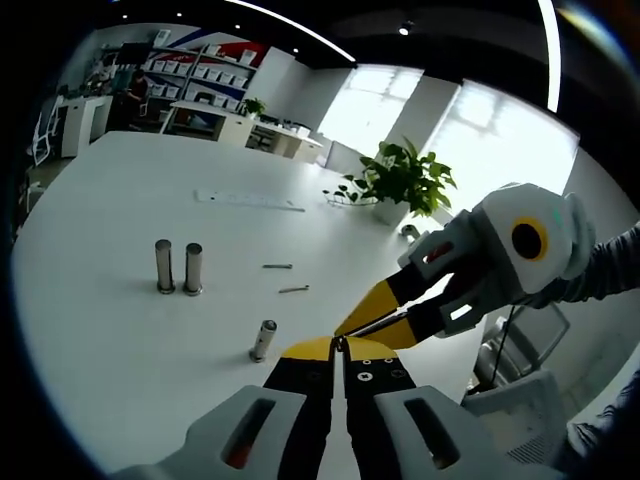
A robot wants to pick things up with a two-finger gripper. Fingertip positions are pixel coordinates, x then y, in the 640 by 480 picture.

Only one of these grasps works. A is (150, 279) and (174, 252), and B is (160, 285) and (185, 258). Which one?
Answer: A

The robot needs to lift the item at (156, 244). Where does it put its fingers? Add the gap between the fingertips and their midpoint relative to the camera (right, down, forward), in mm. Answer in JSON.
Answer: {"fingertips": [[152, 258], [177, 273]], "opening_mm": 40, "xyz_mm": [-190, 24, 180]}

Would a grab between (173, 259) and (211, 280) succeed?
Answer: No

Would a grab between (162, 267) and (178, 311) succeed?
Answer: No

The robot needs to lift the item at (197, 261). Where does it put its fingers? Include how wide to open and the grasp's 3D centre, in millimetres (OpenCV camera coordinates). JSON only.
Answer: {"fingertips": [[182, 281], [204, 258]], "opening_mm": 50, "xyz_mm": [-160, 28, 203]}

